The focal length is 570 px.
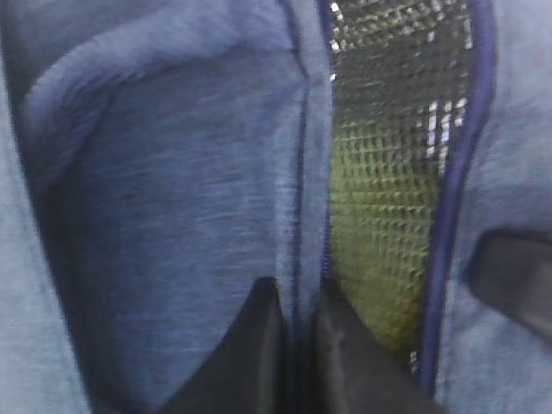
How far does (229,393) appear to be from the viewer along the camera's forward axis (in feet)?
0.26

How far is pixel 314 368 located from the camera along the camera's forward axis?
0.09 meters

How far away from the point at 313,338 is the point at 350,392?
0.059 feet

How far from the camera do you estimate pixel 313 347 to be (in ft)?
0.31

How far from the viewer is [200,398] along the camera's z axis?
78mm

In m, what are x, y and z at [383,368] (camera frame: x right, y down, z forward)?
(0.016, 0.023, 0.085)

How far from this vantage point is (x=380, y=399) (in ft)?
0.25

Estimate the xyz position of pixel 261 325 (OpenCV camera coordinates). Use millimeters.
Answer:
(-2, 19, 95)

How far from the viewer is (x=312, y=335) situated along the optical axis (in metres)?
0.10

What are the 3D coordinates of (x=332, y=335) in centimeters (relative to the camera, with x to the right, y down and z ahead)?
(0.9, 2.0, 9.2)

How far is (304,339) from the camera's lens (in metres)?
0.10

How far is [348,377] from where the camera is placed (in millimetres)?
82

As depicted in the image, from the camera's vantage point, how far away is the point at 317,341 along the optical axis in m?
0.09
